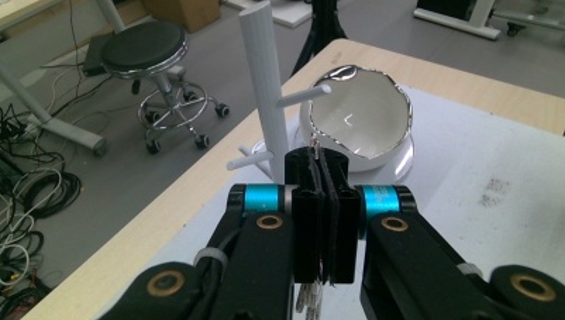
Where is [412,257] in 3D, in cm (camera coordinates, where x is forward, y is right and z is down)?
(6.1, 2.6, 2.0)

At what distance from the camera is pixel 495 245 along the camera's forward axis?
332mm

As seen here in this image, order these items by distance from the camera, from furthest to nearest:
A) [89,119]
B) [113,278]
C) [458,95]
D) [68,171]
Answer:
[89,119], [68,171], [458,95], [113,278]

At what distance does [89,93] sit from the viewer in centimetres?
172.3

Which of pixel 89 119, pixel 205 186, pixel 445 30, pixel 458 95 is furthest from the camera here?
pixel 445 30

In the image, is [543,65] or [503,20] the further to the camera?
[503,20]

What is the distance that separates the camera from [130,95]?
66.08 inches

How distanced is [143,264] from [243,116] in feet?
3.844

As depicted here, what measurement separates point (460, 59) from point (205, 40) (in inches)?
60.27

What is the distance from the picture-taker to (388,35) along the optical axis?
6.009 feet

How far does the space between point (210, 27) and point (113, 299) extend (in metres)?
2.096

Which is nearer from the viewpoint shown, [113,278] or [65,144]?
[113,278]

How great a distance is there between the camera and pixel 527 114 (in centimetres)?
47.2

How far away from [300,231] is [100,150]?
1.535 meters

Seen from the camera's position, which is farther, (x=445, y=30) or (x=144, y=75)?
(x=445, y=30)

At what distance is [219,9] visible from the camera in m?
2.151

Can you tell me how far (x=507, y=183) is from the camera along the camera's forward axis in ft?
1.244

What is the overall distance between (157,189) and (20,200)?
559mm

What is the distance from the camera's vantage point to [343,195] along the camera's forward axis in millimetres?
84

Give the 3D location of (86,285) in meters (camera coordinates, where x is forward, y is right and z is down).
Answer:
(0.359, -0.231, 0.148)

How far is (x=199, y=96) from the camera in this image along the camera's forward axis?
4.936ft

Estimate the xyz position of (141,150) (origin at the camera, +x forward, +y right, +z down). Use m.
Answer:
(1.395, -0.642, -0.045)

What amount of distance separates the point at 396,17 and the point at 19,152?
2230 mm
